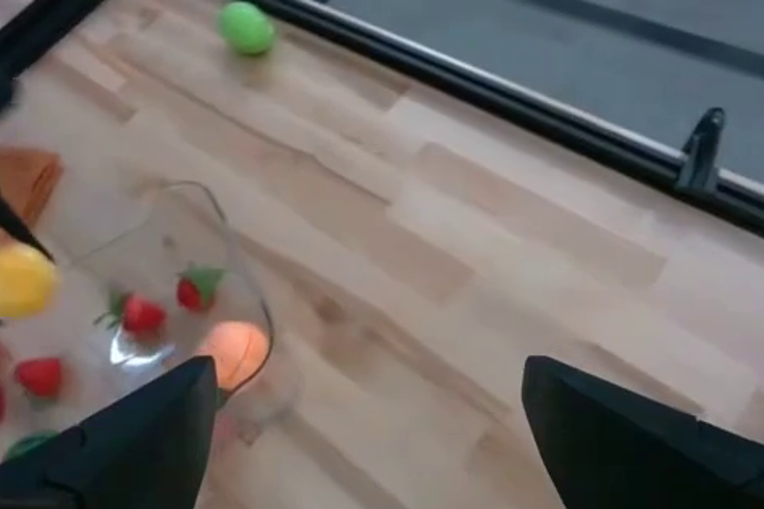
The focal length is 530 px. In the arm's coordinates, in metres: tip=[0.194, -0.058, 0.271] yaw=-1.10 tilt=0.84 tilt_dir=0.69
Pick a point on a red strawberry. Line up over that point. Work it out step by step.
Red strawberry: pixel (37, 372)
Where the gripper would land: (451, 493)
Error right in the picture ≈ -0.327 m
Error up in the picture ≈ 0.097 m
Picture right, in the arm's axes = (cos(yaw), sin(yaw)) = (cos(-1.10), sin(-1.10)) = (0.454, -0.891)
Picture up, in the arm's axes = (-sin(yaw), cos(yaw)) = (0.891, 0.454)
Move = error right × picture right + error up × picture up = -0.327 × (0.454, -0.891) + 0.097 × (0.891, 0.454) = (-0.062, 0.335) m
Target = tip + move = (0.194, -0.058) + (-0.062, 0.335) = (0.132, 0.277) m
Distance to move = √((-0.062)² + 0.335²) = 0.341 m
Already lined up (within 0.02 m)? 0.341 ≥ 0.02, so no
